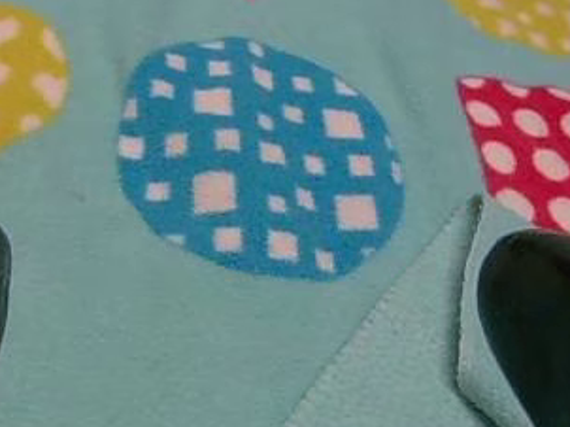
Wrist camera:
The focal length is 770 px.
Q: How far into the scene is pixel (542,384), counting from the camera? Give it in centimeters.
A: ~9.2 centimeters.
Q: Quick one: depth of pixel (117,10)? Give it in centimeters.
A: ~36.4 centimeters.
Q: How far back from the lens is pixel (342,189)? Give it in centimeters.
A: ~33.6 centimeters.
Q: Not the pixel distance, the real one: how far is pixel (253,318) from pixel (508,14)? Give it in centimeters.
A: ~28.7 centimeters.
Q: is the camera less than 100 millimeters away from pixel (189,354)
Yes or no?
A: No.
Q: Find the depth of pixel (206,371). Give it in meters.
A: ~0.262 meters.
